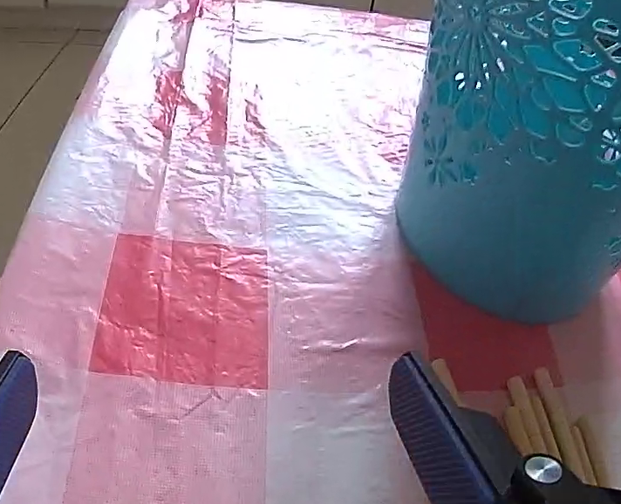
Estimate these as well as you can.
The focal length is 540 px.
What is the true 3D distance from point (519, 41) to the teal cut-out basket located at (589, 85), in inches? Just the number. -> 0.9
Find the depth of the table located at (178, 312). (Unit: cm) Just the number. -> 17.2
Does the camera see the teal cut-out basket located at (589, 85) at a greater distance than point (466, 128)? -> no
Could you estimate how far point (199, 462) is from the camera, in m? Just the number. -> 0.141
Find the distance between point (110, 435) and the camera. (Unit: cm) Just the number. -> 13.9
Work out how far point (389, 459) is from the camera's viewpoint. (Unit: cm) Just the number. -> 15.3
